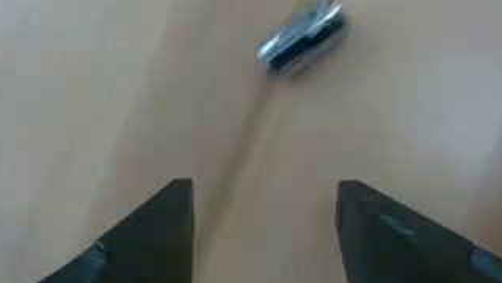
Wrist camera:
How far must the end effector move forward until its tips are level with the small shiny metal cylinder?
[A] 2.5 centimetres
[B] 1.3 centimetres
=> [A] 2.5 centimetres
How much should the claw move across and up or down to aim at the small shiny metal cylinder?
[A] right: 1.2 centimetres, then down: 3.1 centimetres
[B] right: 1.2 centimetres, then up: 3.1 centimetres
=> [B] right: 1.2 centimetres, then up: 3.1 centimetres
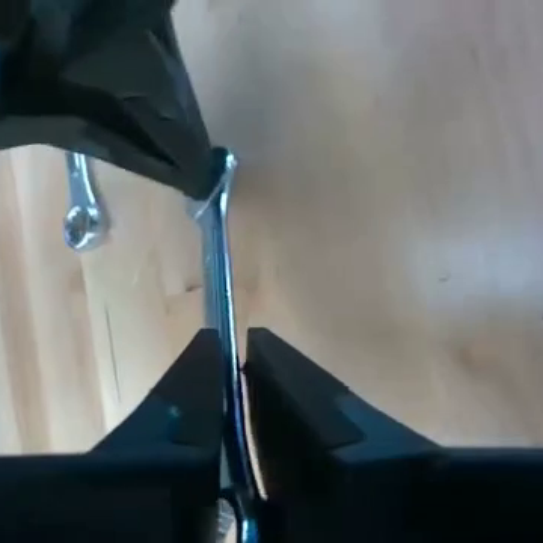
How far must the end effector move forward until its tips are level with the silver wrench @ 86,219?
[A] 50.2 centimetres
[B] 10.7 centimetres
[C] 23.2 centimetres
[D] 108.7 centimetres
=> [B] 10.7 centimetres
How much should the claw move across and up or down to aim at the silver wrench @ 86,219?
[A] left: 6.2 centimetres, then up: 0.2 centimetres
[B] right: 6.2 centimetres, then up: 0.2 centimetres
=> [A] left: 6.2 centimetres, then up: 0.2 centimetres
